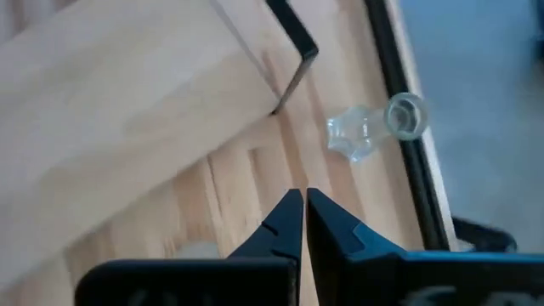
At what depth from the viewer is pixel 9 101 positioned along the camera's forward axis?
0.262m

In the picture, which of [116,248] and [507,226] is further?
[507,226]

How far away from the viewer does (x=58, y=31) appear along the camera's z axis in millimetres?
268

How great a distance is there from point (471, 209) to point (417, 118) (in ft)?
4.397

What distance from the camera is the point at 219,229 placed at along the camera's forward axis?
1.053ft

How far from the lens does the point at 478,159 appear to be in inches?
49.95

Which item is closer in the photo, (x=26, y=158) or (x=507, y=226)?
(x=26, y=158)

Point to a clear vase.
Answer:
[374, 127]

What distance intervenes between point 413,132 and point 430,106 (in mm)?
1215

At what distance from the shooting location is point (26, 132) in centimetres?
26.2

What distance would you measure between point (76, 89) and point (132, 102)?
0.054 metres

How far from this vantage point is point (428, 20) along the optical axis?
1271 mm

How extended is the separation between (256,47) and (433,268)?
0.332 metres

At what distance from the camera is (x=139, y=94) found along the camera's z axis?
0.273 metres

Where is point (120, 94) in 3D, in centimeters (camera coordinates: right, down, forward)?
(-15.6, -5.8, 27.1)

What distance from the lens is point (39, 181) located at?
262 millimetres

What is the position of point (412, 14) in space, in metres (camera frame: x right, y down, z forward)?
(0.623, -0.643, 1.264)

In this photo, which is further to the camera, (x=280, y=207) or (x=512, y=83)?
(x=512, y=83)
